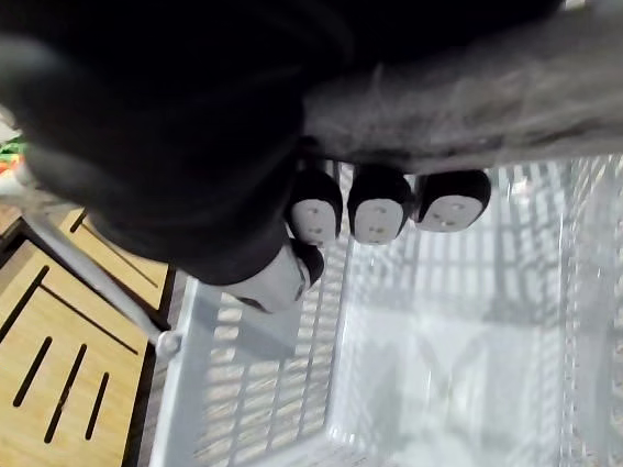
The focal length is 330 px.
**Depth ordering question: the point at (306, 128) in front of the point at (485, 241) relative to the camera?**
yes

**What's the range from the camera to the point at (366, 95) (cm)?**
6.6 centimeters

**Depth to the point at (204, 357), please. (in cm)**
19.5 centimeters

